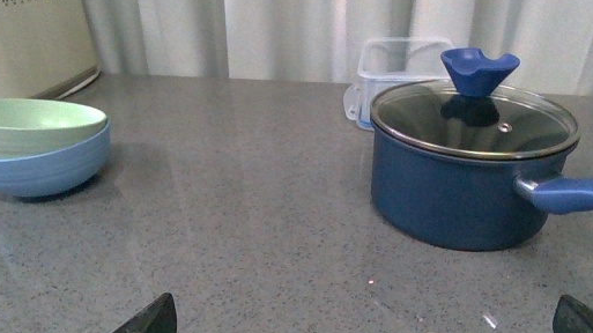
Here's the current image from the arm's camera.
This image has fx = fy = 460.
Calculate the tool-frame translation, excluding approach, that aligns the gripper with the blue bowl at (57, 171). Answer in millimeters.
left by 247, then down by 114

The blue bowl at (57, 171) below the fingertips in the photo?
no

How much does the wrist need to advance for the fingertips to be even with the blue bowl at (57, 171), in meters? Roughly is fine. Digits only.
0.30

